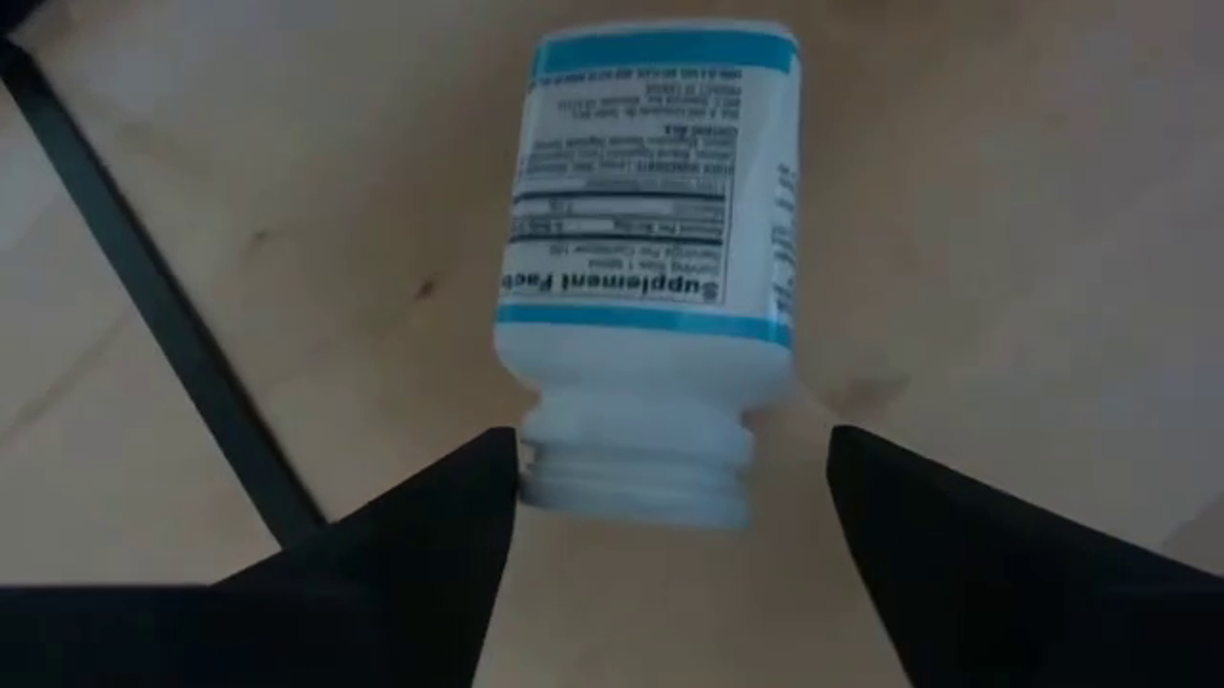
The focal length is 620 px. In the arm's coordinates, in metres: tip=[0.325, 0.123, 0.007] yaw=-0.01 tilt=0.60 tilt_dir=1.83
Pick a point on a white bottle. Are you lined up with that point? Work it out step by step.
White bottle: pixel (643, 308)
Where the gripper would land if lowered straight down: (674, 457)
Offset right in the image: about -0.002 m
Offset up in the image: about 0.020 m
Image right, in the arm's axes = (cos(yaw), sin(yaw)) = (cos(-0.01), sin(-0.01)) = (1.000, -0.010)
Image up, in the arm's axes = (-sin(yaw), cos(yaw)) = (0.010, 1.000)
Move = offset right * image right + offset up * image up = -0.002 * (1.000, -0.010) + 0.020 * (0.010, 1.000) = (-0.002, 0.020) m
New position = tip + move = (0.325, 0.123) + (-0.002, 0.020) = (0.323, 0.143) m
Distance to move = sqrt((-0.002)^2 + 0.020^2) = 0.02010 m
Lined up (within 0.02 m)? 0.02010 >= 0.02, so no
